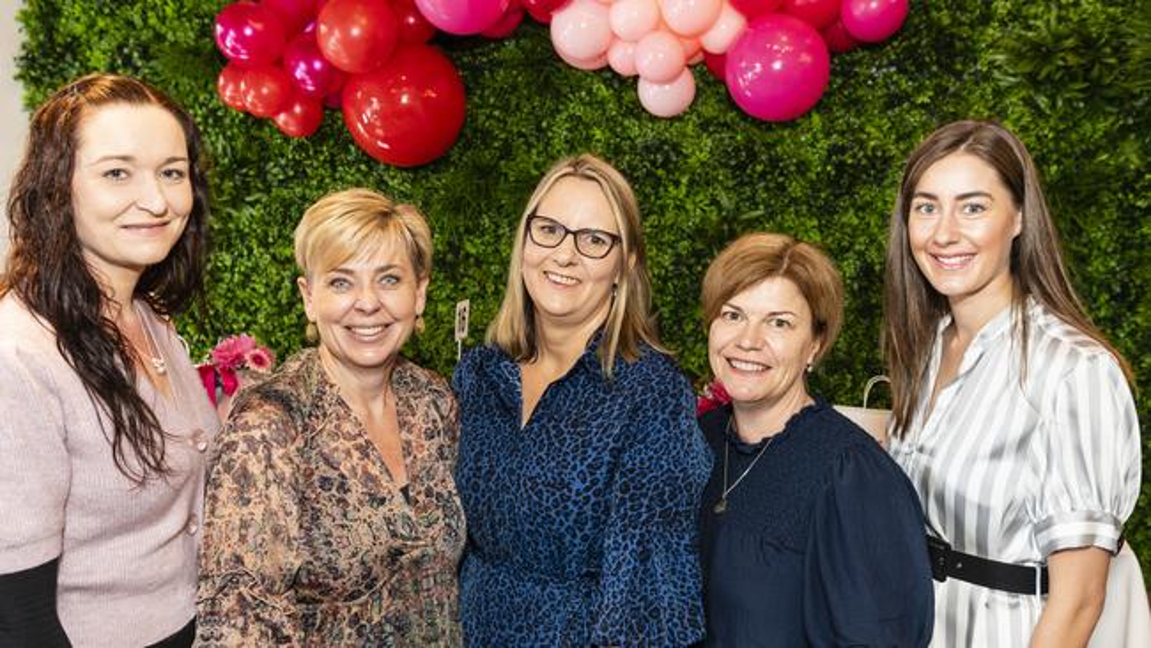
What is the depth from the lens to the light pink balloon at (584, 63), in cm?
324.0
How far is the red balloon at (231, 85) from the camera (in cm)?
337.1
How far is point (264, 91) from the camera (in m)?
3.334
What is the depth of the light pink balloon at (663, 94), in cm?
327.7
